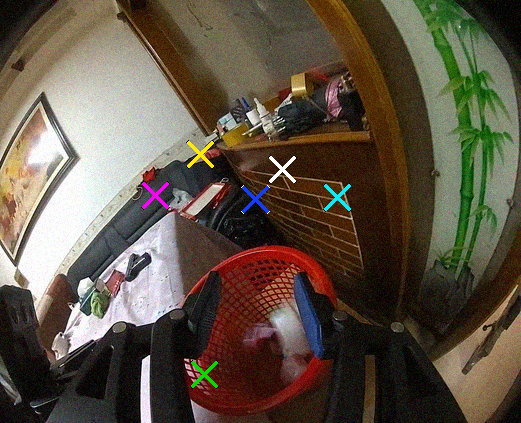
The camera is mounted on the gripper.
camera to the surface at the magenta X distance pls ~146.1 cm
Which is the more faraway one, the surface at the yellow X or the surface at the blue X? The surface at the yellow X
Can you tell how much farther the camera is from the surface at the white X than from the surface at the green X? ~33.8 cm
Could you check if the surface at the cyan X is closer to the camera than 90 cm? Yes
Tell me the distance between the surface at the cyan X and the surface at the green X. ~42.4 cm
